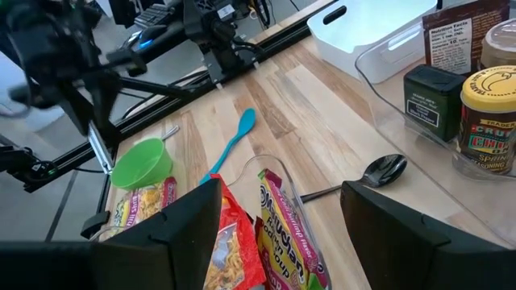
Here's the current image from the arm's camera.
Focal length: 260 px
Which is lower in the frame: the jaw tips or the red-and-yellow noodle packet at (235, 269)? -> the red-and-yellow noodle packet at (235, 269)
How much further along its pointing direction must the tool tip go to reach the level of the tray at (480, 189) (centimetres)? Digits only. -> 14.4
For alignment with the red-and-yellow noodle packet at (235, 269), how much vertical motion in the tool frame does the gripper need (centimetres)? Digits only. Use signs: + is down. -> 8.9
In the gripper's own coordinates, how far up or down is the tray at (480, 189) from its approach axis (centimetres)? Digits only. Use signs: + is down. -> 8.4
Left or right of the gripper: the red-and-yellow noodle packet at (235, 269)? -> left
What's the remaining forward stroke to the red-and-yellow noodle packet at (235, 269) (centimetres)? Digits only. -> 4.5
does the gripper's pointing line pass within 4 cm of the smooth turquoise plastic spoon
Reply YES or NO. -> NO
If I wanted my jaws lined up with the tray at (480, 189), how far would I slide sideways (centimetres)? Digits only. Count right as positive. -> 22.4
